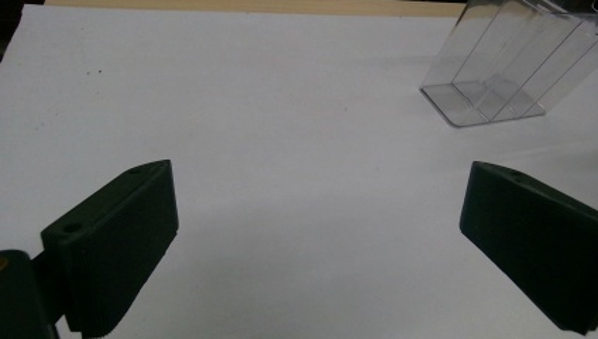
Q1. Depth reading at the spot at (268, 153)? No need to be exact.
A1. 22 centimetres from the camera.

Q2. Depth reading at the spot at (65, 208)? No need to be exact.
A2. 17 centimetres from the camera.

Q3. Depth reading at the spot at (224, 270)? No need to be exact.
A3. 16 centimetres from the camera.

